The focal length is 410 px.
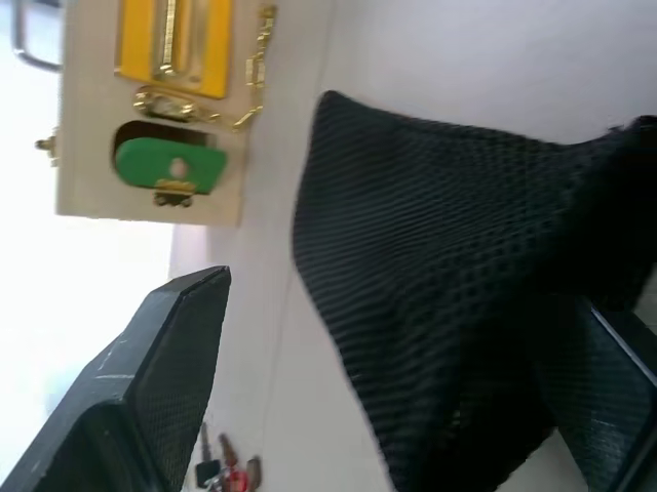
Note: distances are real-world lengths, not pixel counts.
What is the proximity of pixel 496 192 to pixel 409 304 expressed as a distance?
0.114ft

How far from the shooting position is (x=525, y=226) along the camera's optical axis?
0.08 m

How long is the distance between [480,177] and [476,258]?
0.03 metres

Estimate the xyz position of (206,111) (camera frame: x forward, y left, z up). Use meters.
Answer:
(0.301, 0.091, 0.103)

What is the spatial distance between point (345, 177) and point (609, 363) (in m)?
0.11

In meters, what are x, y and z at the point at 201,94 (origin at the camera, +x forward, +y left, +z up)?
(0.296, 0.093, 0.113)

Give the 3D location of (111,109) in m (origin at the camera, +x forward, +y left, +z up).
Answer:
(0.273, 0.148, 0.095)

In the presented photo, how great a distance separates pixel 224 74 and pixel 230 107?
0.02m

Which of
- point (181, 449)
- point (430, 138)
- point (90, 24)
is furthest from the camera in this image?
point (90, 24)

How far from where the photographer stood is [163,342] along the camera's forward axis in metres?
0.06

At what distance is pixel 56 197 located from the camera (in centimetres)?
26.4

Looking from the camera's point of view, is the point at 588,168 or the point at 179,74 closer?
the point at 588,168

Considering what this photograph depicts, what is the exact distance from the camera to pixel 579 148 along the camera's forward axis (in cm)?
8.7

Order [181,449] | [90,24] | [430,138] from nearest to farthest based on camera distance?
[181,449], [430,138], [90,24]

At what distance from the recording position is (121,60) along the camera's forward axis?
0.892 feet

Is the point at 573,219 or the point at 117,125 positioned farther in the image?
the point at 117,125

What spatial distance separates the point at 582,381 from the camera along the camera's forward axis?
70 millimetres

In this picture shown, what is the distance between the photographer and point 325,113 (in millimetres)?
188

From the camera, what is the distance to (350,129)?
164 millimetres

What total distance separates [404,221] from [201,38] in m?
0.25

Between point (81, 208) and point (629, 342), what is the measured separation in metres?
0.31

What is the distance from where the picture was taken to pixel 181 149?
0.948 ft
